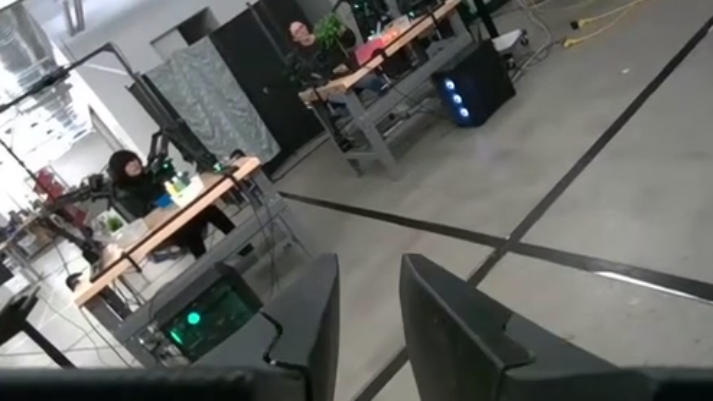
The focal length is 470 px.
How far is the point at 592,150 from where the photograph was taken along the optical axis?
103.38 inches

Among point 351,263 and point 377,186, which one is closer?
point 351,263

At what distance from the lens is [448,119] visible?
425.9cm

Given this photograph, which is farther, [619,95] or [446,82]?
[446,82]

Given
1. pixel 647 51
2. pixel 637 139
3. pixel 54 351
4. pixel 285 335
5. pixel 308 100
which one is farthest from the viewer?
pixel 308 100

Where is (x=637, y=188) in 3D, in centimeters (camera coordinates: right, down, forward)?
(127.4, -5.6, 218.4)

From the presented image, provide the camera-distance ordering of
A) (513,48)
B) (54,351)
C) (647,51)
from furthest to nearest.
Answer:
(513,48) → (647,51) → (54,351)

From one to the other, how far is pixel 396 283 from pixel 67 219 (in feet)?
7.363

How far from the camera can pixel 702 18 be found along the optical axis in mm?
3174

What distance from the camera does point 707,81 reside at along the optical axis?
8.423 ft

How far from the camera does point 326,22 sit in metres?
3.521

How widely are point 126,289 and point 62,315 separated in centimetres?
97.8

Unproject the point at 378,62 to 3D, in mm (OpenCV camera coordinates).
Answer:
(162, -1030, 3499)

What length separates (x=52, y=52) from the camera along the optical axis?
15.030 ft

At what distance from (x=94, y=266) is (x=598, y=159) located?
9.540 feet

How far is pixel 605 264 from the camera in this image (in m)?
1.909

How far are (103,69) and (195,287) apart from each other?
312.5 centimetres

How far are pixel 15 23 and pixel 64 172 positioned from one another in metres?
1.551

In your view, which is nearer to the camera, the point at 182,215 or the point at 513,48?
the point at 182,215

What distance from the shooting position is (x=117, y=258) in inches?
100.54

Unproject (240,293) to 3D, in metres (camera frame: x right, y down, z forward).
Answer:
(-0.700, 0.558, 2.777)

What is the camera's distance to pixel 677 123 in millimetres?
2413

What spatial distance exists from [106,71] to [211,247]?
2907mm
